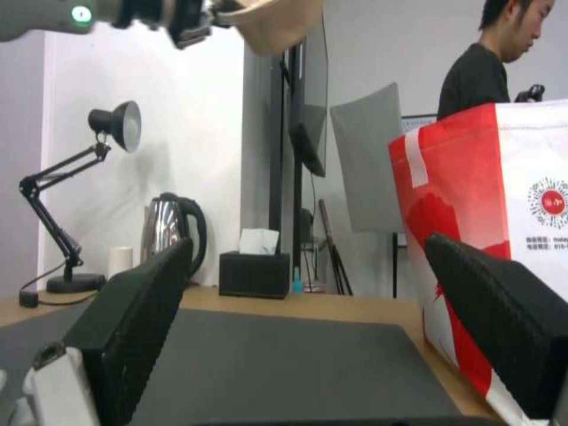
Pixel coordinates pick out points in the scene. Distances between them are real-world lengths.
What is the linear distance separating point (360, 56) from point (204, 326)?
321.0 cm

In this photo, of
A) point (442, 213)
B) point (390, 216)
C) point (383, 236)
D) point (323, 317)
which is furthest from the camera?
point (383, 236)

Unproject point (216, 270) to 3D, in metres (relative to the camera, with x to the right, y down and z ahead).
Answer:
(-0.241, 0.147, 1.002)

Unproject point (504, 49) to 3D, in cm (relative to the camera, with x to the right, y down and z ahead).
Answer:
(85.7, -48.4, 113.2)

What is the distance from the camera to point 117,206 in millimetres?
1083

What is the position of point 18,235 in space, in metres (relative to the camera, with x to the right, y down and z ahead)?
(-1.008, 0.060, 1.077)

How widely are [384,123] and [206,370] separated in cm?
151.6

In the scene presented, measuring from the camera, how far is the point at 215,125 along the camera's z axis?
1.006 meters

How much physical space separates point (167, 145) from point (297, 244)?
776 mm

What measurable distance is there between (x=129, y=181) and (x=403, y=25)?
3147 millimetres

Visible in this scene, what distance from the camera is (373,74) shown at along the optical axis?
10.518 feet

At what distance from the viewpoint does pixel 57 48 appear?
1.154 metres

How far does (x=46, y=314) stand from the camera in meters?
0.635

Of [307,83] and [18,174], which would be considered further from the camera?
[18,174]

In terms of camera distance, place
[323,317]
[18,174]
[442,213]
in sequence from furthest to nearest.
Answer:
[18,174]
[323,317]
[442,213]

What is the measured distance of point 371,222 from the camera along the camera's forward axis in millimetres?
1985

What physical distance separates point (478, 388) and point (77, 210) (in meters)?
1.312

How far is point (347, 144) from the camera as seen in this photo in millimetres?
1862

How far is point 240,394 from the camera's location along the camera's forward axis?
1.171 ft

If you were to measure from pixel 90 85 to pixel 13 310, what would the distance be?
28.39 inches

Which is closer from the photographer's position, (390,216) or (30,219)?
(30,219)

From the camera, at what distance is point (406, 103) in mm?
3097
